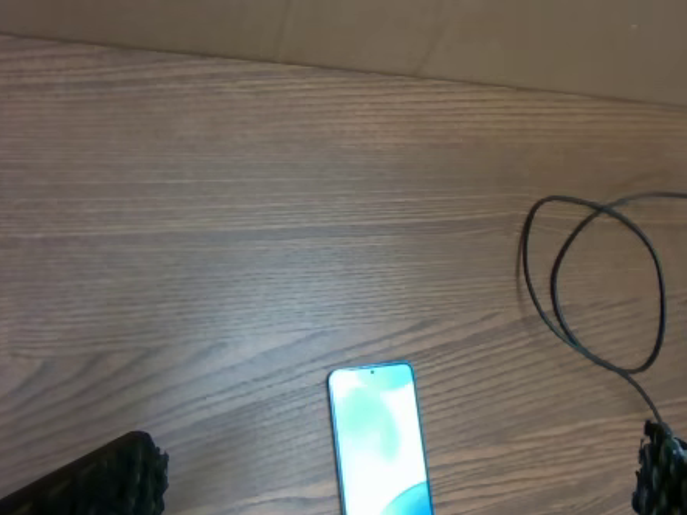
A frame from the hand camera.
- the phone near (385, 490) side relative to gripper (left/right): left
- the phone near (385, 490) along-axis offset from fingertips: 22.3 centimetres
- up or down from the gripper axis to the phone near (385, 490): down
